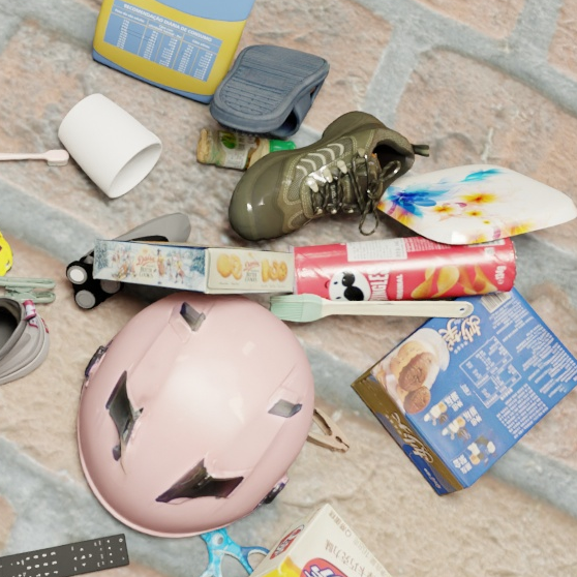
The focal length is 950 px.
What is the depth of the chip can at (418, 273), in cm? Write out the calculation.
Edges: (294, 270), (515, 266)
Real span across the view ≈ 23.7 cm
Span in pixels = √((515 − 294)² + (270 − 266)²) = 221 px
Distance = focal length × real span / span in pixels = 950 × 23.7 / 221 = 101.9 cm
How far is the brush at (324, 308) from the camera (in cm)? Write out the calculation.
Edges: (270, 308), (473, 308)
Real span across the view ≈ 21.4 cm
Span in pixels = 473 − 270 = 203 px
Distance = focal length × real span / span in pixels = 950 × 21.4 / 203 = 100.1 cm
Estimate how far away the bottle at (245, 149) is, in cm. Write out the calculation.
Edges: (200, 131), (296, 147)
Real span across the view ≈ 11.1 cm
Span in pixels = √((296 − 200)² + (147 − 131)²) = 97 px
Distance = focal length × real span / span in pixels = 950 × 11.1 / 97 = 108.7 cm
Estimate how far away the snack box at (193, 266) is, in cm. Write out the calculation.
Edges: (93, 260), (294, 277)
Real span across the view ≈ 19.8 cm
Span in pixels = √((294 − 93)² + (277 − 260)²) = 202 px
Distance = focal length × real span / span in pixels = 950 × 19.8 / 202 = 93.1 cm
